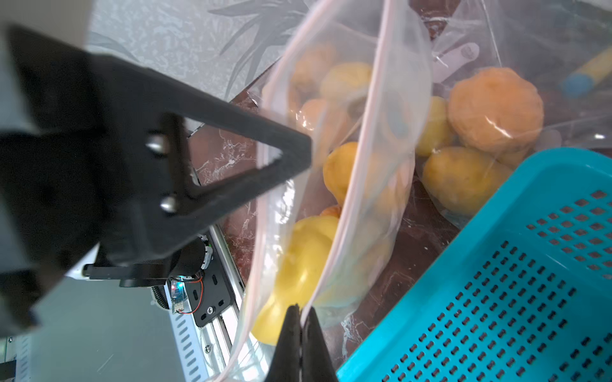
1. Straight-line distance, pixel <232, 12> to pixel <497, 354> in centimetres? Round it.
63
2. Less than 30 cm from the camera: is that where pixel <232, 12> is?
no
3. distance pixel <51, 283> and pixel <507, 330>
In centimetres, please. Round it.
35
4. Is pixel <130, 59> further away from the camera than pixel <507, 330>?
yes
